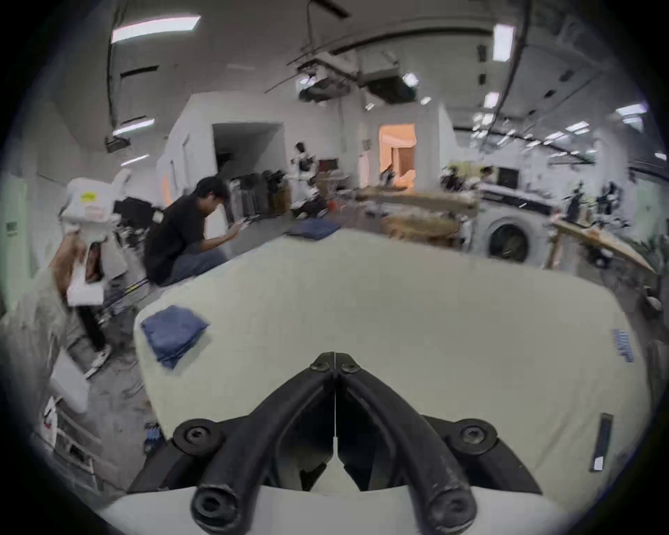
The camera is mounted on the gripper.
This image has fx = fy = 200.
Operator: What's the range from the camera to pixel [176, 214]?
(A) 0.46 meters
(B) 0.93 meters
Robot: (B)
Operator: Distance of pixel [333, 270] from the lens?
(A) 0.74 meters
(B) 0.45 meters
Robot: (A)
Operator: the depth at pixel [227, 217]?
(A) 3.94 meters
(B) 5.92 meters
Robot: (A)
